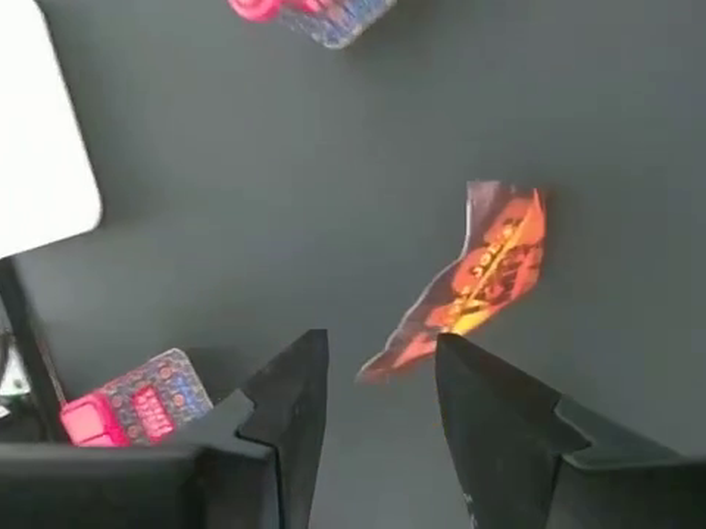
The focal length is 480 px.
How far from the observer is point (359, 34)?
0.822 ft

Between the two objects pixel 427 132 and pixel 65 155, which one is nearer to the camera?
pixel 427 132

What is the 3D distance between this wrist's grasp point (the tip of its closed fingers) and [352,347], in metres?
0.194

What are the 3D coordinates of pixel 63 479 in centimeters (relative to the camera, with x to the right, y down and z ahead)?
(-2.2, 1.6, 3.5)

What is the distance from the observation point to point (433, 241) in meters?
0.262

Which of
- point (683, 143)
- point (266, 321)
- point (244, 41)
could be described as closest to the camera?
point (683, 143)

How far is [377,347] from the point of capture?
0.293m

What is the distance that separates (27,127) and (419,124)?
10.66 inches

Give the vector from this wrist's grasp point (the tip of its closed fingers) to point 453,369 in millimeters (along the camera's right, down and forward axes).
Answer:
(12, 1, -18)

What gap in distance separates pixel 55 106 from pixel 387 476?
351 millimetres

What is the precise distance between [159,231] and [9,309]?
8.04 inches

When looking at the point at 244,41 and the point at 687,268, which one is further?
the point at 244,41

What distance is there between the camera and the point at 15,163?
12.29 inches

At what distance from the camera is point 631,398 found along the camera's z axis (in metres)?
0.239

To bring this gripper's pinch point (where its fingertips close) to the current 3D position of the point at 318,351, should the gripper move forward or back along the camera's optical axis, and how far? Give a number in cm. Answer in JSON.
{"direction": "back", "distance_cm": 1.8}

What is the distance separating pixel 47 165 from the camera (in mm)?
330

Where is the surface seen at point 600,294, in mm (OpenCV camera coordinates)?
(120, 15, 234)

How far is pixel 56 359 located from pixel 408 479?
0.347 meters

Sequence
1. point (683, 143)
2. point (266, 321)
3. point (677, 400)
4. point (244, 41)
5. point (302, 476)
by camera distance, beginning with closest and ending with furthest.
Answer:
point (302, 476), point (683, 143), point (677, 400), point (244, 41), point (266, 321)

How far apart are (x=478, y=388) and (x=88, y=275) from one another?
39.4 cm

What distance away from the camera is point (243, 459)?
5.2 cm

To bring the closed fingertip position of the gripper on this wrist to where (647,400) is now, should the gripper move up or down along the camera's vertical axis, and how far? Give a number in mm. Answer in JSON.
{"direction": "down", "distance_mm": 48}

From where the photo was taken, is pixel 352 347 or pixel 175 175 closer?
pixel 352 347

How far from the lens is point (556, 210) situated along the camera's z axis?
0.233 metres

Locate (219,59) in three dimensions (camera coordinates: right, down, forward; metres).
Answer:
(-0.082, -0.125, 0.289)

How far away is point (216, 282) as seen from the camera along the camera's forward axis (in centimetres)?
33.4

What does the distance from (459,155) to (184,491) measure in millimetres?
232
